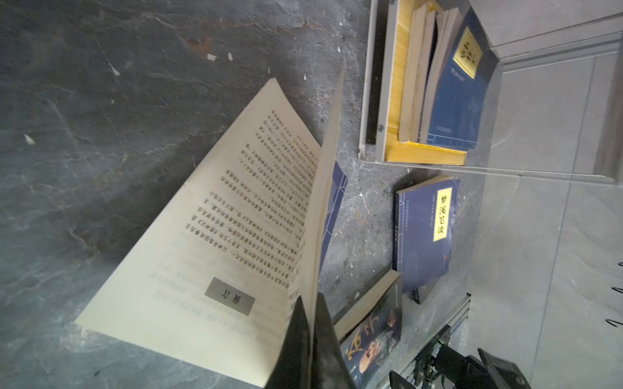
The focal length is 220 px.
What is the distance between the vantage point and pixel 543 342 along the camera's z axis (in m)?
0.65

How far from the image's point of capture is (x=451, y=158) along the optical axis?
0.39m

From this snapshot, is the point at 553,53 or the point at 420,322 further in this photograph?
the point at 553,53

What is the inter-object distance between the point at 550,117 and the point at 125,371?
1009 millimetres

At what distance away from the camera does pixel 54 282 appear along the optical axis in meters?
0.13

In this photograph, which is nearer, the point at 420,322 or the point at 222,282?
the point at 222,282

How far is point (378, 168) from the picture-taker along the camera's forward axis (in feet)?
1.02

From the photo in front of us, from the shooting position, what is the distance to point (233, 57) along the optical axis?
6.66 inches

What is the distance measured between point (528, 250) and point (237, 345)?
2.876ft

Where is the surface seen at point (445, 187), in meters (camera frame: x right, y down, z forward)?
(0.231, 0.005, 0.374)

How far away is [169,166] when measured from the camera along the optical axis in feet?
0.50

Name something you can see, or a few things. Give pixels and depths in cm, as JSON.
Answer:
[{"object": "printed page", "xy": [236, 219], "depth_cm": 18.6}]

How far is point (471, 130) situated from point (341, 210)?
247 mm

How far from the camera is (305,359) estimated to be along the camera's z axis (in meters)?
0.07

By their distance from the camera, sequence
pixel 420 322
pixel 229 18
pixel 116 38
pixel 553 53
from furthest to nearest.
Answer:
pixel 553 53, pixel 420 322, pixel 229 18, pixel 116 38

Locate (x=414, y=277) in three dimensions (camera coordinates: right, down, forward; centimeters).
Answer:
(18.7, 15.5, 39.2)

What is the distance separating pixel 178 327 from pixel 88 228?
0.299 ft

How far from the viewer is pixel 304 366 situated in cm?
6.3
